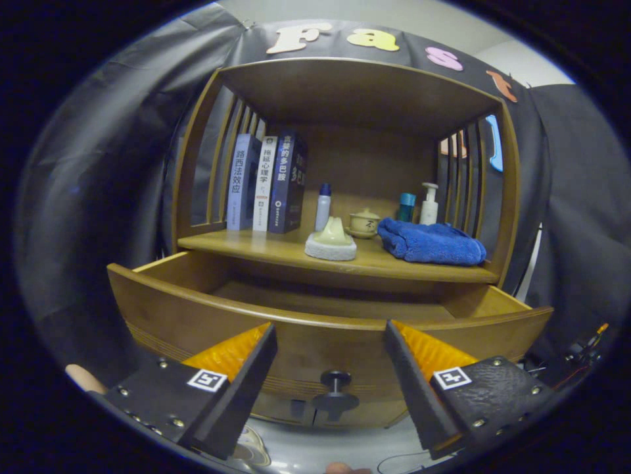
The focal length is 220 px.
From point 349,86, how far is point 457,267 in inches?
17.56

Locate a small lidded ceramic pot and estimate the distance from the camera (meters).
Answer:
[363,222], 0.496 meters

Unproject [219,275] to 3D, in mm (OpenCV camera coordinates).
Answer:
(-195, 86, 397)

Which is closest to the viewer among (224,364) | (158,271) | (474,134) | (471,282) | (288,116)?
(224,364)

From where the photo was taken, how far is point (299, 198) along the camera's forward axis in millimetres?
562

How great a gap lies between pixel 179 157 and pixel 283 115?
36.8 centimetres

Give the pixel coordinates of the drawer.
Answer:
(329,323)

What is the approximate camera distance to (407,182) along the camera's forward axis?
576mm

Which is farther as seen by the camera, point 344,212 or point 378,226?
point 344,212

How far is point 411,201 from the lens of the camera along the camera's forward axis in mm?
500

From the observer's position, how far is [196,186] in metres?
0.638

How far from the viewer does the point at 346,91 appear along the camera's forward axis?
0.353m

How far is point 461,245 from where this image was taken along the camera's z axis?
29.2 centimetres

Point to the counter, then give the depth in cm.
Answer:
[277, 251], 30.8 cm

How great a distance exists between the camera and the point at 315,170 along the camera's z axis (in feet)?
1.977

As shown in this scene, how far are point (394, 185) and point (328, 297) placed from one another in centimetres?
40.8

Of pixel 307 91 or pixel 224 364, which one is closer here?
pixel 224 364

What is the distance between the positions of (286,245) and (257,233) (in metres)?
0.118

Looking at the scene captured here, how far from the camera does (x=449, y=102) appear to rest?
28.7 centimetres

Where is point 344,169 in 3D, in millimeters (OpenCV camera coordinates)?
(80, -225, 593)
